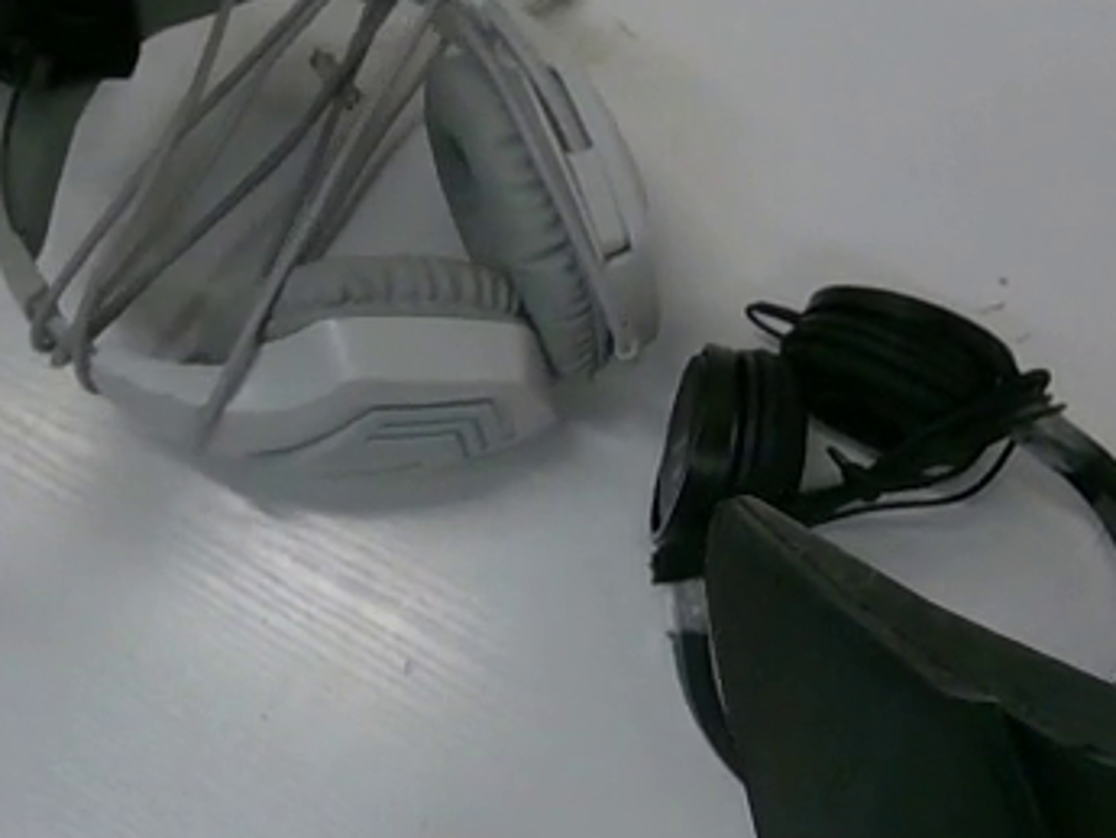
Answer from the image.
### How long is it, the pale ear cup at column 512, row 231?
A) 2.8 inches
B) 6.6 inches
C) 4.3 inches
C

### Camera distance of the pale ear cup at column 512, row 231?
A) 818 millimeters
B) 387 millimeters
B

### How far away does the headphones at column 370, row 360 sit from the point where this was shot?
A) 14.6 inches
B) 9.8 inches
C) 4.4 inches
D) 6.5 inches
A

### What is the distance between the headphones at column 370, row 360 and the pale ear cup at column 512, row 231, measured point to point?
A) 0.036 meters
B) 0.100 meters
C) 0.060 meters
C

